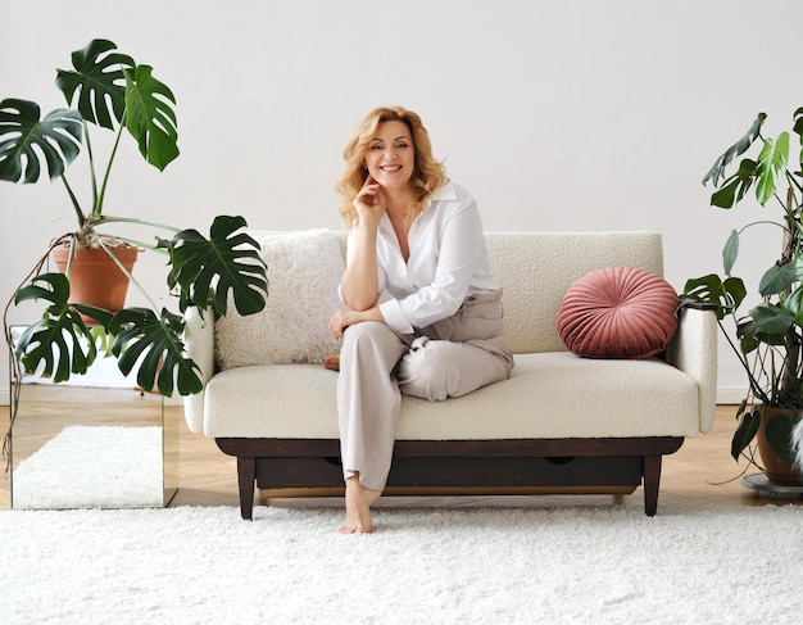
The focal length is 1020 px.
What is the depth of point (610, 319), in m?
3.207
